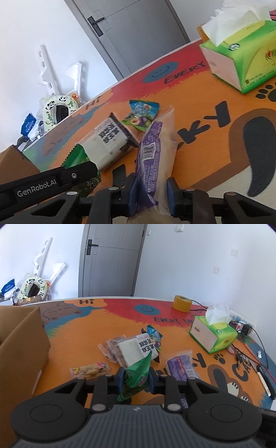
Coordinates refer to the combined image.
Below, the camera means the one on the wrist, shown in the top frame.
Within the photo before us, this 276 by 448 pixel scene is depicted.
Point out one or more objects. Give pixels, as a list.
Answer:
- purple-and-clear snack packet [154,150]

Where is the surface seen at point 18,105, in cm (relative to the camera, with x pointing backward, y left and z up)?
(-191.9, 140.3, 11.7)

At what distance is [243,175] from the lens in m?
0.138

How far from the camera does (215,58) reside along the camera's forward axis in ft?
0.808

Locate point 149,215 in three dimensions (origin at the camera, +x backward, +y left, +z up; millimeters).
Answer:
(-108, -7, -65)

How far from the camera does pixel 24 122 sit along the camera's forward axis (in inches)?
75.21

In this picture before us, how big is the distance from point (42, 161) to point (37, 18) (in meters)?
1.776

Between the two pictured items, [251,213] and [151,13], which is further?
[151,13]

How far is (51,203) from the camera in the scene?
75 mm

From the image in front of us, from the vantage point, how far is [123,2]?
1.650 meters

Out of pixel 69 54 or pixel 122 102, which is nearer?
pixel 122 102

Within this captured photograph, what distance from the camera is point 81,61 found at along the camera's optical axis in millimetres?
1836

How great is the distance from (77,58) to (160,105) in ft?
5.666

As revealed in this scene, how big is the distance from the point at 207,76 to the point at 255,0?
0.159 m

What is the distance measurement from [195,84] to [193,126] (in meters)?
0.110

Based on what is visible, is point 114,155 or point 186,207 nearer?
point 186,207

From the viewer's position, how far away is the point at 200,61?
38.5 centimetres

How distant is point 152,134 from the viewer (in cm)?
15.3
